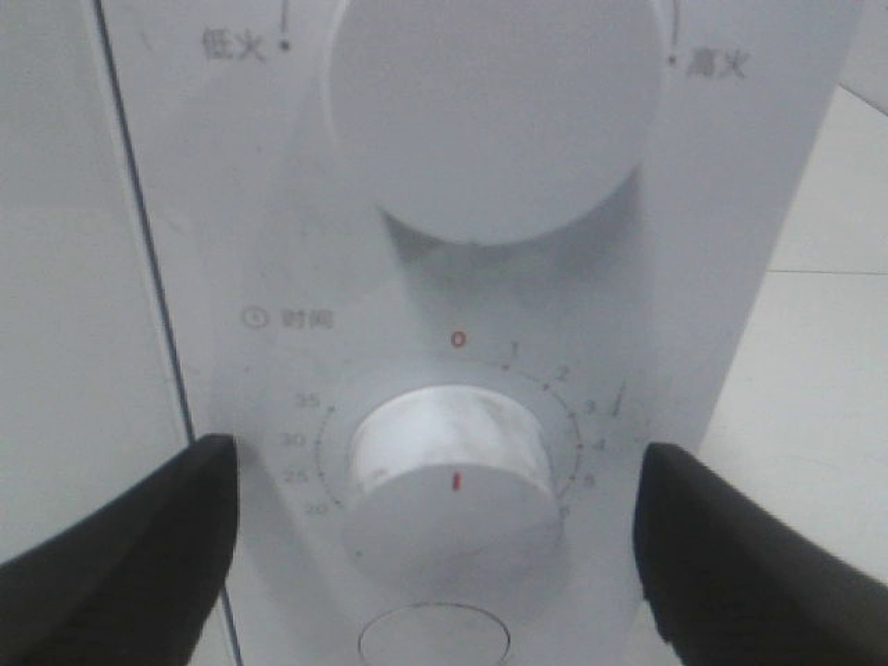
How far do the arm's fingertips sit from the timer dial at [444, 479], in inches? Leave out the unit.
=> 0.5
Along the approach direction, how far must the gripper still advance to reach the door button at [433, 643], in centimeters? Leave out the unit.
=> 2.1
